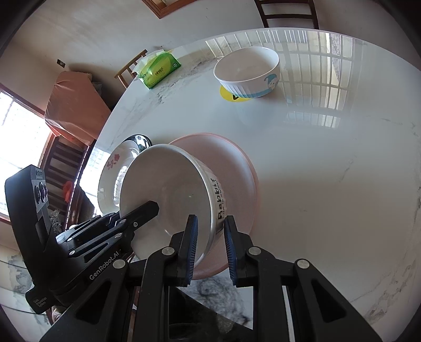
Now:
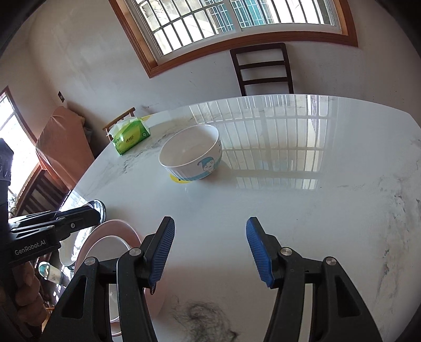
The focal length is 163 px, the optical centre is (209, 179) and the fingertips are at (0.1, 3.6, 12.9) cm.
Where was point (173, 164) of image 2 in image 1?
[236, 79]
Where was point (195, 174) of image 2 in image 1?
[259, 90]
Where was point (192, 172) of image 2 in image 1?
[256, 88]
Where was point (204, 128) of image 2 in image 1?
[258, 49]
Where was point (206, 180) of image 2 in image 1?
[264, 99]
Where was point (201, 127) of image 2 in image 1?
[255, 48]
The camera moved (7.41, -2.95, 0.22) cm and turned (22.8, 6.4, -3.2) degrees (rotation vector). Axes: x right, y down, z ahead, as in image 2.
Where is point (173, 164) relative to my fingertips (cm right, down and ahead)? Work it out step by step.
In image 1: (236, 79)
Lens distortion: too large to triangulate
Depth ≈ 28.8 cm
Right of the camera ≈ -6.5 cm
Down from the camera ≈ -2.8 cm
From the fingertips = (right, down, depth) - fingertips = (-6.5, -2.8, 28.8) - (0.1, 3.6, 12.9) = (-6.6, -6.4, 15.9) cm
Between the fingers? no
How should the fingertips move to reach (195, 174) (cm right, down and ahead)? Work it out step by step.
In image 1: (259, 90)
Lens distortion: too large to triangulate
Depth ≈ 24.4 cm
Right of the camera = (x - centre x) · depth / focal length = (195 - 209) · 24.4 / 163 = -2.1 cm
Down from the camera = (y - centre y) · depth / focal length = (174 - 179) · 24.4 / 163 = -0.7 cm
From the fingertips = (right, down, depth) - fingertips = (-2.1, -0.7, 24.4) - (0.1, 3.6, 12.9) = (-2.2, -4.3, 11.5) cm
Between the fingers? no
